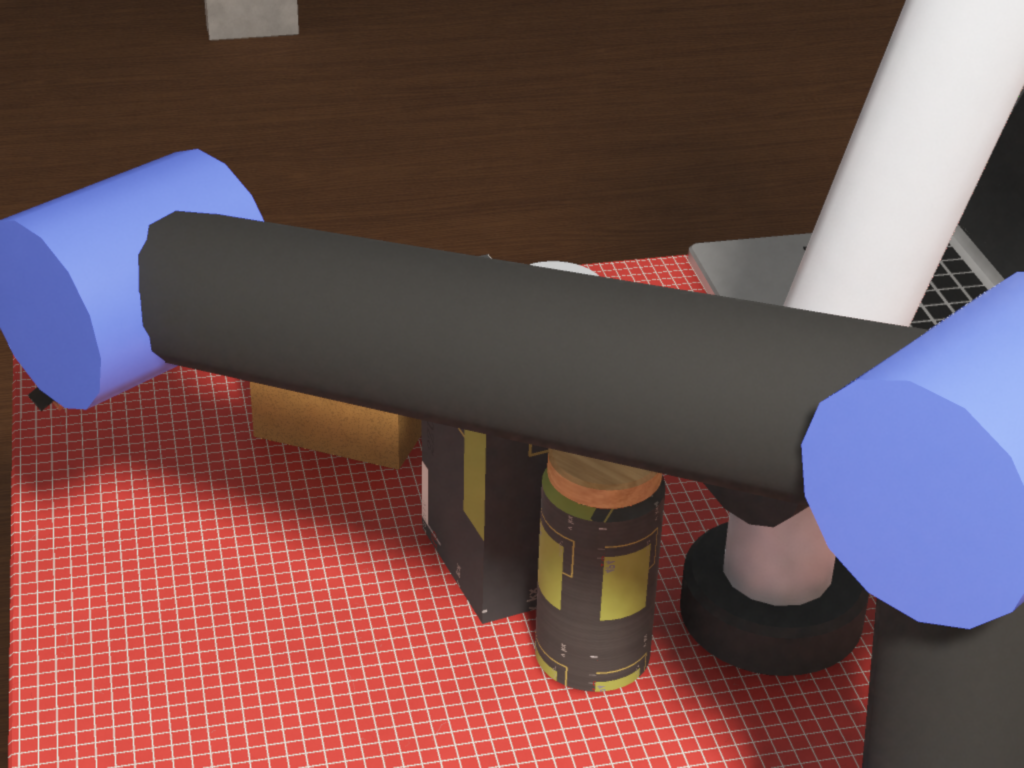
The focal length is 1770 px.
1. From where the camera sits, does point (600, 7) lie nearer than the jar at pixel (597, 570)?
no
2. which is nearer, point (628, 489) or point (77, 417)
point (628, 489)
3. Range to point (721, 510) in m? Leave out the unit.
1.077
